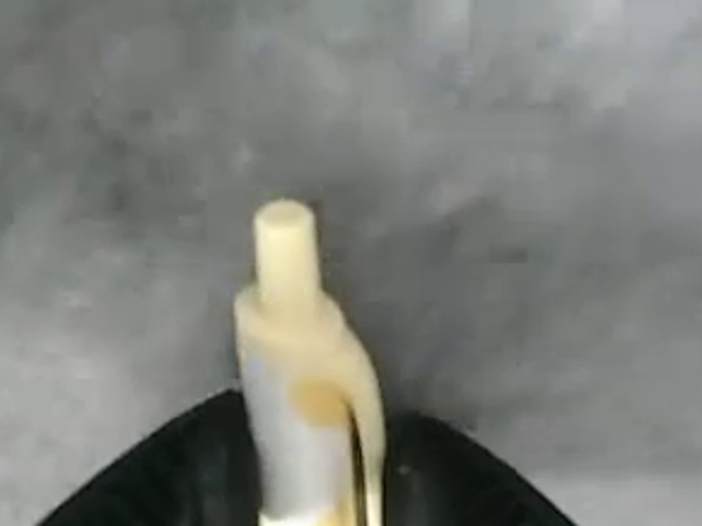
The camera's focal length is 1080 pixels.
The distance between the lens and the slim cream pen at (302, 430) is 11.1 centimetres.
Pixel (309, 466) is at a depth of 11.3 centimetres.
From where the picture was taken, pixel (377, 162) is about 10.0 centimetres away.
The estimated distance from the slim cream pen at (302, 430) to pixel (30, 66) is 4.4 centimetres.
